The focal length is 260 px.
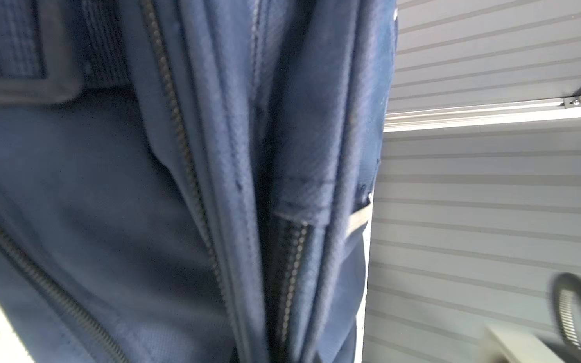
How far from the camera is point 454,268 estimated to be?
2.184 ft

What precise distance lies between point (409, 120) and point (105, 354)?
2.840 ft

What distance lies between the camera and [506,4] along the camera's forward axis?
1.534 ft

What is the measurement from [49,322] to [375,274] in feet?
2.418

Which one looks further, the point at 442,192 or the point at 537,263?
the point at 442,192

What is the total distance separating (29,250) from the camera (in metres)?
0.086

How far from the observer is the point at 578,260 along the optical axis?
1.904 ft

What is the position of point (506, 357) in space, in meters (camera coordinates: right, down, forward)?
(0.091, 0.069, 0.122)

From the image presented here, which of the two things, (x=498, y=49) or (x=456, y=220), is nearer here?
(x=498, y=49)

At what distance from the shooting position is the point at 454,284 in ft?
2.155

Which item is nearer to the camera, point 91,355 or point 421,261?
point 91,355

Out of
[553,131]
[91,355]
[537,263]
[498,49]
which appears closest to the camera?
[91,355]

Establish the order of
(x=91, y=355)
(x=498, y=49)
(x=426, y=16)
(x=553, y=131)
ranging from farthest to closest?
(x=553, y=131) → (x=498, y=49) → (x=426, y=16) → (x=91, y=355)

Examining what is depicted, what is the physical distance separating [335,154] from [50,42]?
76 millimetres

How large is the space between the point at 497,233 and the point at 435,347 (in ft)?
0.928

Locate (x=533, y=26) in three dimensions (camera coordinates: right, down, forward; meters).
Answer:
(0.439, -0.265, 0.500)

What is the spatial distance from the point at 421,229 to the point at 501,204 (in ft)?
0.594

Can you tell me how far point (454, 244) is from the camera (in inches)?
26.82

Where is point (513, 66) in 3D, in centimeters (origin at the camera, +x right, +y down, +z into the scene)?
(47.5, -23.2, 58.8)

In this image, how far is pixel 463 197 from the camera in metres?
0.704

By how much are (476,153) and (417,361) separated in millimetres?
498

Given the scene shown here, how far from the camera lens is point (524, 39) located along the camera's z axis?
52.7cm

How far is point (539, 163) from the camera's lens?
0.654m
